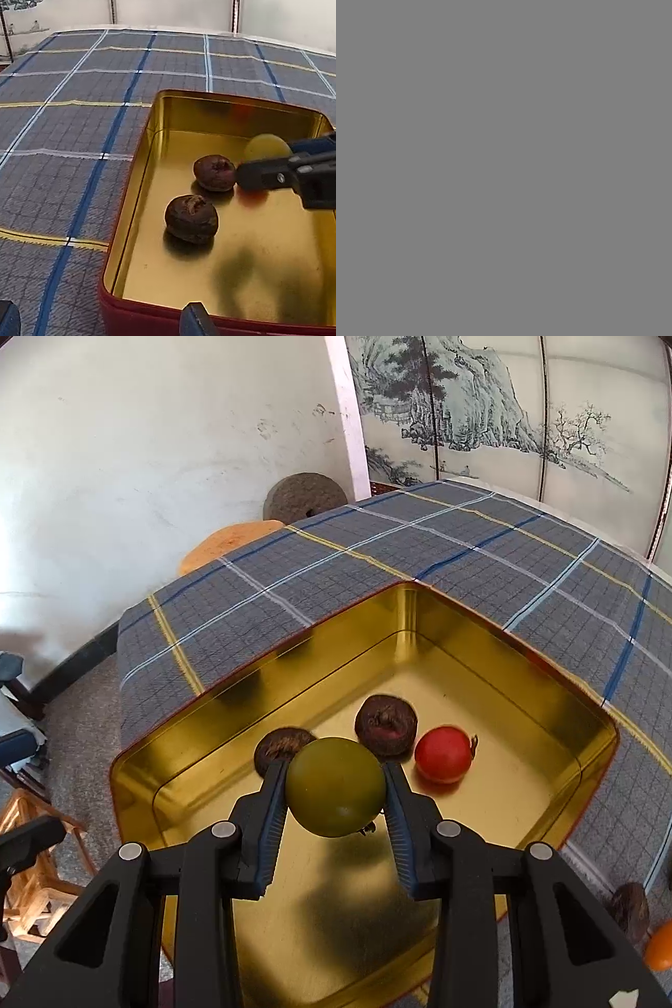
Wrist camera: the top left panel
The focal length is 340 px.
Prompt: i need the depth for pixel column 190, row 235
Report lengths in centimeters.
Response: 23.3

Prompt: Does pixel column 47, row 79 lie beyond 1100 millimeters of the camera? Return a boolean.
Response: False

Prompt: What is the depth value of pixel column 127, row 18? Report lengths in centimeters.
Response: 119.7

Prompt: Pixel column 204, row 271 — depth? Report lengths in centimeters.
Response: 22.8

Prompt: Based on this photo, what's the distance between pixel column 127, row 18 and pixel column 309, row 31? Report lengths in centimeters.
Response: 65.1

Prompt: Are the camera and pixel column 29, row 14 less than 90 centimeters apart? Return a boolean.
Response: False

